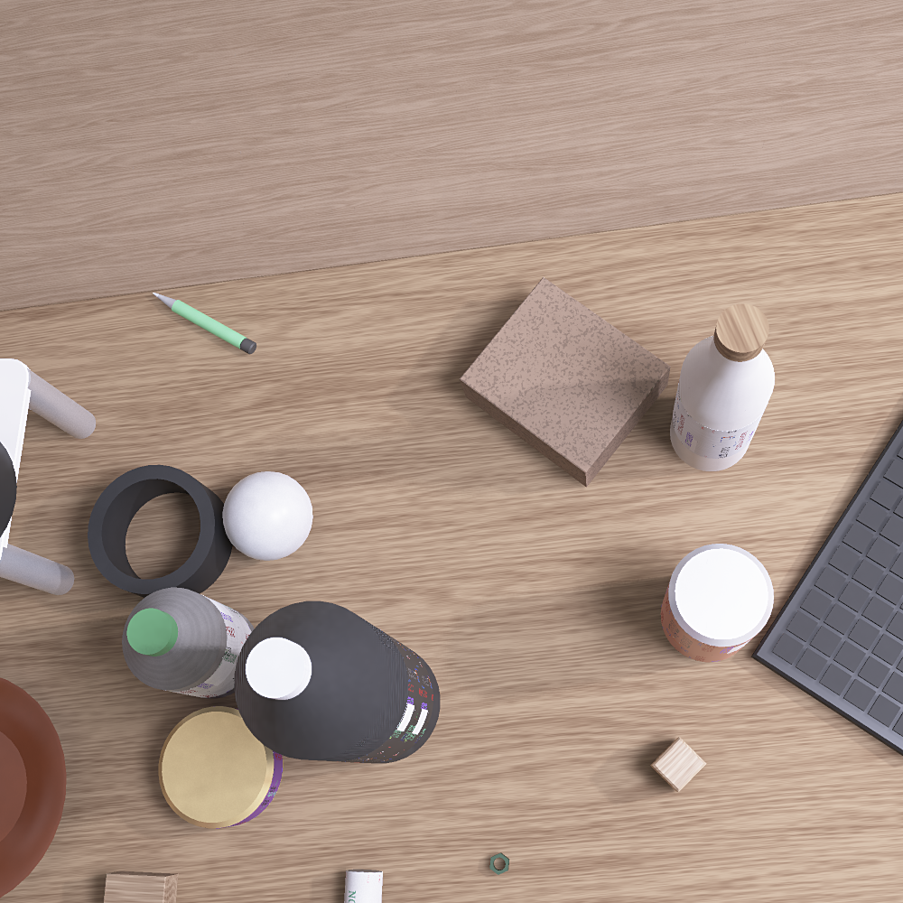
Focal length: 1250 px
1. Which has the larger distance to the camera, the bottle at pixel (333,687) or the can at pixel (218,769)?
The can
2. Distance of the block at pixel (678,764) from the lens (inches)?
Roughly 33.6 in
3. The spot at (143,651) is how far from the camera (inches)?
Roughly 31.9 in
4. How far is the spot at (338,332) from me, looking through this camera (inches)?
Roughly 39.5 in
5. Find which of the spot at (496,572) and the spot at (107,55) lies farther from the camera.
The spot at (107,55)
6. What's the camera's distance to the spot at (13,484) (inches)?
Roughly 34.1 in
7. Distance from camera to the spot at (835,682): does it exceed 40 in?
No
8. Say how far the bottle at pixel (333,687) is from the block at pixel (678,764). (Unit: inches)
Roughly 12.0 in
